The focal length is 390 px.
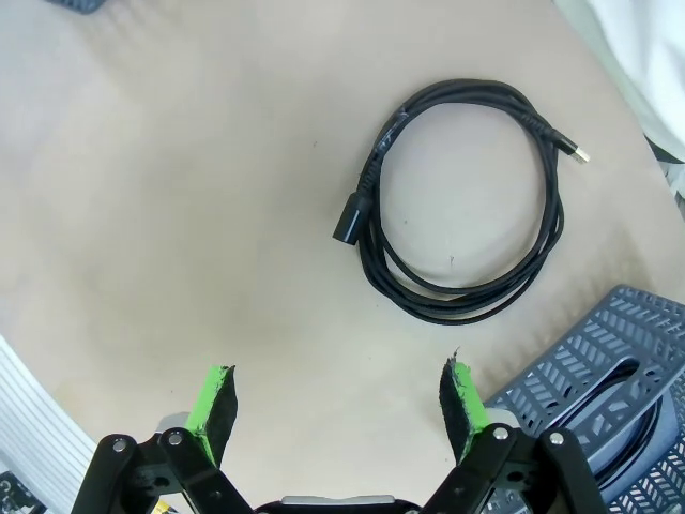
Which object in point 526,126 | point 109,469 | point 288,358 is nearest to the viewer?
point 109,469

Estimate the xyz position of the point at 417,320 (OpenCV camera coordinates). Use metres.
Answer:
(0.057, 0.041, 0.286)

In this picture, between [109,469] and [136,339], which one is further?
[136,339]

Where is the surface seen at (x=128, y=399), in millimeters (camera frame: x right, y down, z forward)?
(-200, 126, 311)

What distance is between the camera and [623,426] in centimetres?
16.7

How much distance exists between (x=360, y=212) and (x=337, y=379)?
0.14 metres

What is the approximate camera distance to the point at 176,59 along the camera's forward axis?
9.58 inches

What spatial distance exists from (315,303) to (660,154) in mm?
328

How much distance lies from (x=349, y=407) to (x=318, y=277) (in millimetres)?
113

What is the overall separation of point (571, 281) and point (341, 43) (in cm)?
25.3

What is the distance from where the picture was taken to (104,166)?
26.2cm

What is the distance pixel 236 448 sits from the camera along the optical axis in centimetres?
31.8

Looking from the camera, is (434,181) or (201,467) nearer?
(201,467)

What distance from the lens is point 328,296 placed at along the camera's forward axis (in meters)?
0.28

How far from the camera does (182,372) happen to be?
0.988ft

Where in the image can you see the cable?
(463, 202)

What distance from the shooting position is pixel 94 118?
253mm

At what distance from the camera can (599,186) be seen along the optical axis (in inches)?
10.16
